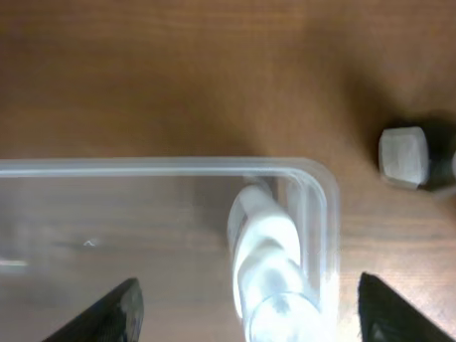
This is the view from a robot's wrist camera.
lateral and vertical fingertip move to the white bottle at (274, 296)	Right 0.014 m, down 0.019 m
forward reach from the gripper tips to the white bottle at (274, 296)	0.019 m
